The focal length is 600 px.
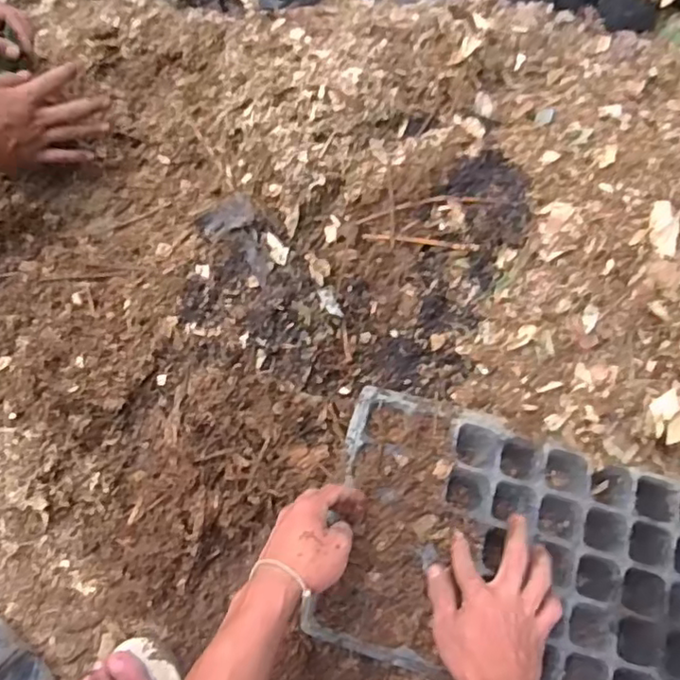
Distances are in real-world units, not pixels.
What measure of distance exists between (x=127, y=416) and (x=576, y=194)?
21.32 inches

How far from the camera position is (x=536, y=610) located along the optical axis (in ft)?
1.875

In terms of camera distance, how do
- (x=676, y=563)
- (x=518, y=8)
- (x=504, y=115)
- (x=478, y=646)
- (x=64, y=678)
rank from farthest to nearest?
(x=518, y=8) → (x=504, y=115) → (x=676, y=563) → (x=64, y=678) → (x=478, y=646)

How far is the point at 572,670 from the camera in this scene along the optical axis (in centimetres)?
63.4

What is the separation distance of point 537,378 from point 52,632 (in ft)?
1.993

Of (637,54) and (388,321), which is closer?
(388,321)

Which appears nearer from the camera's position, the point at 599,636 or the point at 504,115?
the point at 599,636

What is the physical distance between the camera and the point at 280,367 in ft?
2.154

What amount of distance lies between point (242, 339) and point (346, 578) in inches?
10.81

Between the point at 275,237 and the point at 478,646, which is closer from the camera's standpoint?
the point at 478,646

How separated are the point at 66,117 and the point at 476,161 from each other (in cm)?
49.8

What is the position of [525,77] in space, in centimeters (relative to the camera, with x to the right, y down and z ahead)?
(25.7, -36.5, 93.5)

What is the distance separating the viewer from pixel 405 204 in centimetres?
69.3

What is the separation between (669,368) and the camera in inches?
26.73

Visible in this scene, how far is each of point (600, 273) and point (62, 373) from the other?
568 millimetres

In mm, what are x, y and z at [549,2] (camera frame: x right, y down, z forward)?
(329, -533, 1074)

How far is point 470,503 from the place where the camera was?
67.3 centimetres

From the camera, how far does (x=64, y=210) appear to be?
852 millimetres

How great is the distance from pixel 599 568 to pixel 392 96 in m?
0.575

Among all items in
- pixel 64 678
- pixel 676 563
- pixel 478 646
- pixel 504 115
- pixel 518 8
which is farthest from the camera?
pixel 518 8

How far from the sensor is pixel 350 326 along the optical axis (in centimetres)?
70.8

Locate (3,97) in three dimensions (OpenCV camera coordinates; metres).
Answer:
(-0.384, -0.269, 0.683)

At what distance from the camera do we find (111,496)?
2.059 feet
